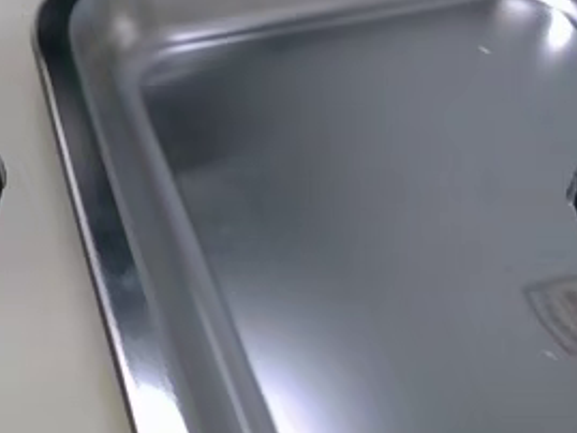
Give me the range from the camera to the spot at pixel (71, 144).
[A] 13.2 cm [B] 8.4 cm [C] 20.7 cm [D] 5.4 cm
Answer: C
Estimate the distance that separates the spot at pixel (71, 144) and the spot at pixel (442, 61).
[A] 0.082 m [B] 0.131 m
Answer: B
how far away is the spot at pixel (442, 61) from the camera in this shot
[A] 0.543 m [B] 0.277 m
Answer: B
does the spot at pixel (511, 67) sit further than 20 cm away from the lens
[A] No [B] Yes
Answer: B
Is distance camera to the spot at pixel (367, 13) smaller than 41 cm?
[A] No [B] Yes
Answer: B
